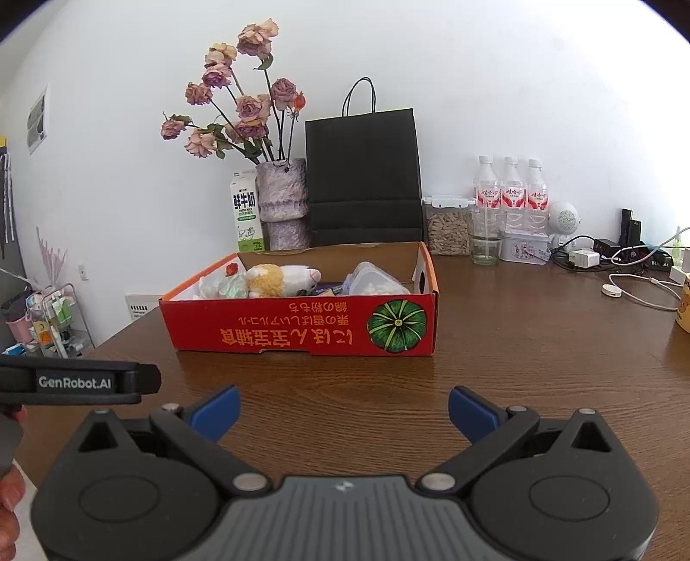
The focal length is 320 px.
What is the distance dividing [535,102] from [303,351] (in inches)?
30.07

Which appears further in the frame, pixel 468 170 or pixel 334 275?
pixel 468 170

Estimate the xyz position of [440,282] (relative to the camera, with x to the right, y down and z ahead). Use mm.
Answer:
(158, -48, 518)

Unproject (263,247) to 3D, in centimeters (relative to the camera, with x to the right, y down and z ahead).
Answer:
(-21.6, -16.7, 80.9)

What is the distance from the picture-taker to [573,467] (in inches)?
1.99

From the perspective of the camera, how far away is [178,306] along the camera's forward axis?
34.4 cm

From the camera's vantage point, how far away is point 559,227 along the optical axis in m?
0.602

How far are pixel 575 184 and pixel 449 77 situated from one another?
402mm

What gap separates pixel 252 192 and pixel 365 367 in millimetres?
615

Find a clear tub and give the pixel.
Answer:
(375, 281)

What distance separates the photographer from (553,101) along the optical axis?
20.73 inches

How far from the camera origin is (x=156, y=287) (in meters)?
1.104

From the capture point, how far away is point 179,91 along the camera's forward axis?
751 mm

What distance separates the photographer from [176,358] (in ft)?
1.184

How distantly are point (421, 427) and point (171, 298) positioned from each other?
32.9 cm

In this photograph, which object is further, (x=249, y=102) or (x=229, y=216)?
(x=229, y=216)

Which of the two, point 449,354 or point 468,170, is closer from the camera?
point 449,354

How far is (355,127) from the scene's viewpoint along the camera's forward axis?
0.614 meters
